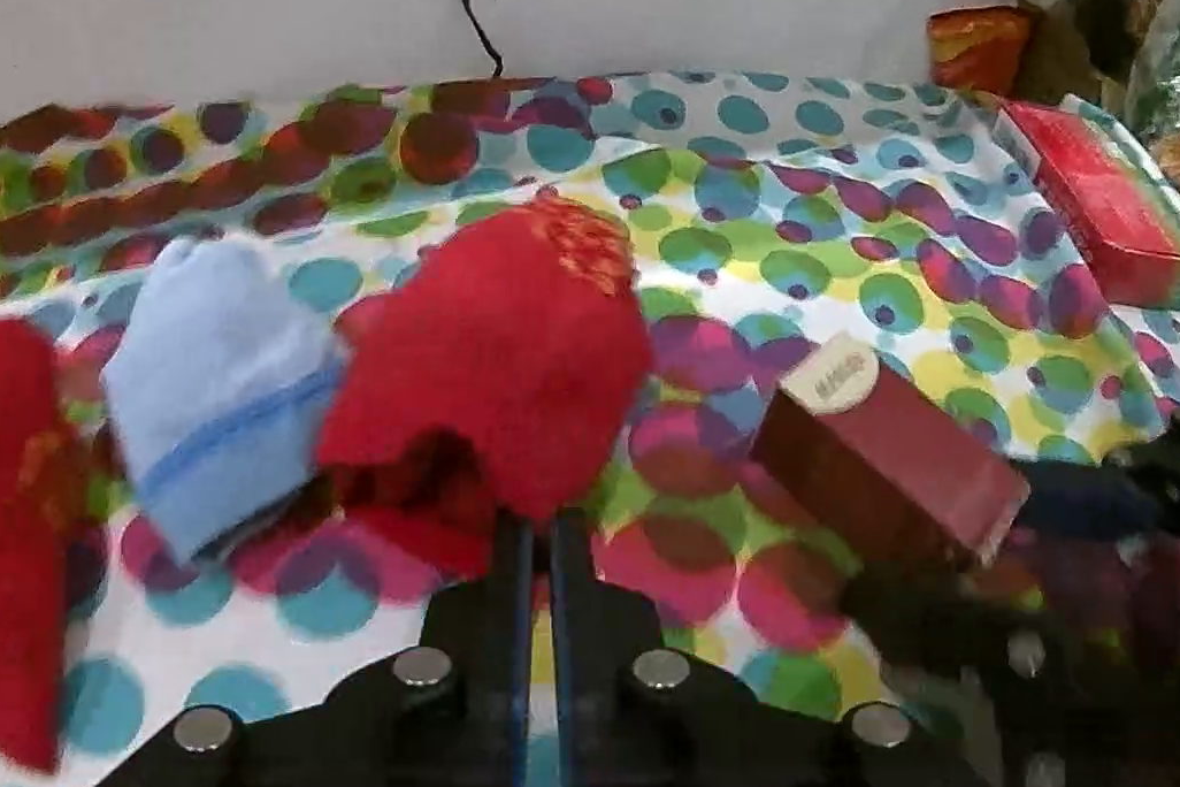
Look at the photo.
If the light blue sock near x=217, y=372 were turned to face the red sock near x=488, y=360, would it be facing to the right or left in the photo?
[A] left [B] right
B
In a copy of this image mirrored top-to-bottom, is the red sock near x=488, y=360 to the left or right of the light blue sock near x=217, y=372?
[A] left [B] right
B
